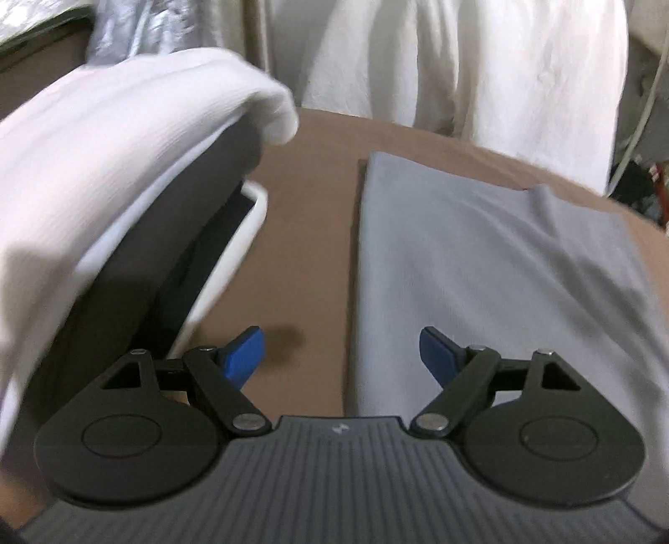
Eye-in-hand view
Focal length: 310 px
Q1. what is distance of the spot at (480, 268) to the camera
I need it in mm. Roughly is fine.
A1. 272

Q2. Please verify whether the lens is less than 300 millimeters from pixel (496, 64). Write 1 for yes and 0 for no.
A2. 0

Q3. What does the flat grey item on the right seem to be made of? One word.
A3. Fabric

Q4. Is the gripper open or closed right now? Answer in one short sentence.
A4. The gripper is open, with its two blue-tipped fingers apart.

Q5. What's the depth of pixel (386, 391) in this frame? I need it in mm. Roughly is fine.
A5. 197

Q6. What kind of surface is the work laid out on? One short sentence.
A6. It's a flat, plain brown tabletop.

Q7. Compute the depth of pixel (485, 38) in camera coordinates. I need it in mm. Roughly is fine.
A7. 443

